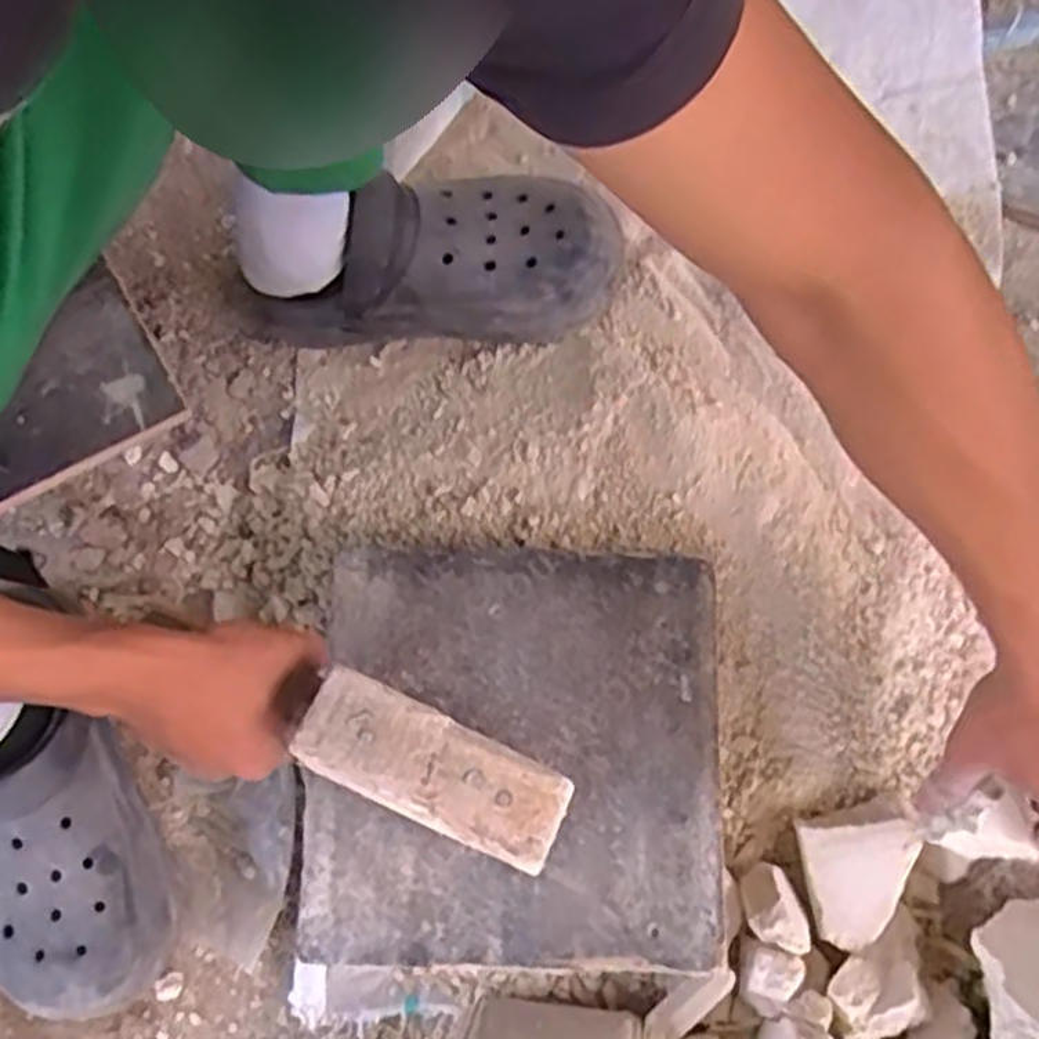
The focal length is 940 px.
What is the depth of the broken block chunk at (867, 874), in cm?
57.4
